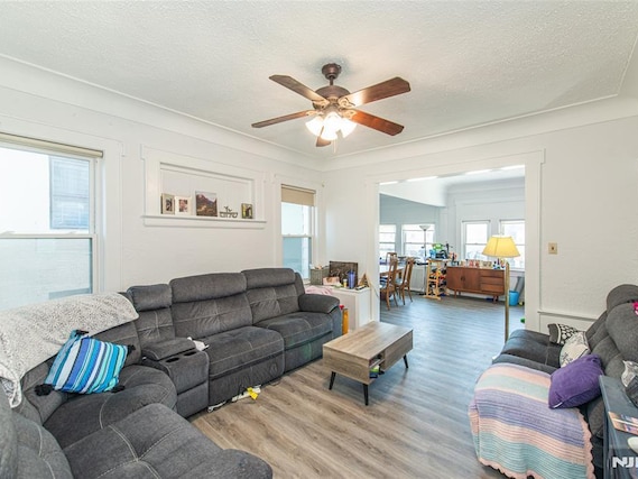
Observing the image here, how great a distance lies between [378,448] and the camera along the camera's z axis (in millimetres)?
1983

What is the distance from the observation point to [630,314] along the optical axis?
1.80m

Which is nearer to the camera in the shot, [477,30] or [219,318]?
[477,30]

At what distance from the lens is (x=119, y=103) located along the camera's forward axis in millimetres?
2692

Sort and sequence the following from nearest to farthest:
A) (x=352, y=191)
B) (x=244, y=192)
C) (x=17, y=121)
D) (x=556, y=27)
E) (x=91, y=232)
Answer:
(x=556, y=27) < (x=17, y=121) < (x=91, y=232) < (x=244, y=192) < (x=352, y=191)

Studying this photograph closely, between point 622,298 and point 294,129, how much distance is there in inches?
133

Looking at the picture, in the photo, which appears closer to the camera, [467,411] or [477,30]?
[477,30]

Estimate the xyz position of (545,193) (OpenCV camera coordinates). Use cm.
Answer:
(242, -49, 311)

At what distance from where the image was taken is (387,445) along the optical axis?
6.57 ft

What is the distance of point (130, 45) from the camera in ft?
6.31

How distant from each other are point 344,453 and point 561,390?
1345 mm

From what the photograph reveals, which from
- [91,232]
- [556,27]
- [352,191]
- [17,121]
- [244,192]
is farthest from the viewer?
[352,191]

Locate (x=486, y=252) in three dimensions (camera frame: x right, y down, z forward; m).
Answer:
(2.12, 0.17, 3.68)

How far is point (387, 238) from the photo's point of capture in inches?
352

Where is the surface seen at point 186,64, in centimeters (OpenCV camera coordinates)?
(-96, -127, 214)

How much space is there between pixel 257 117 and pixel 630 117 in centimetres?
355

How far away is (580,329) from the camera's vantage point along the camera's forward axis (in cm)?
294

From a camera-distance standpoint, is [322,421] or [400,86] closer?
[400,86]

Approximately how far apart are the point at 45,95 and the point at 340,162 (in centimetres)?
352

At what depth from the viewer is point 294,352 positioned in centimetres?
308

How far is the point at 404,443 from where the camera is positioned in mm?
2021

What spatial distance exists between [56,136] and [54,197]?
0.51 metres

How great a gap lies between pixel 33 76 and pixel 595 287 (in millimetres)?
5235
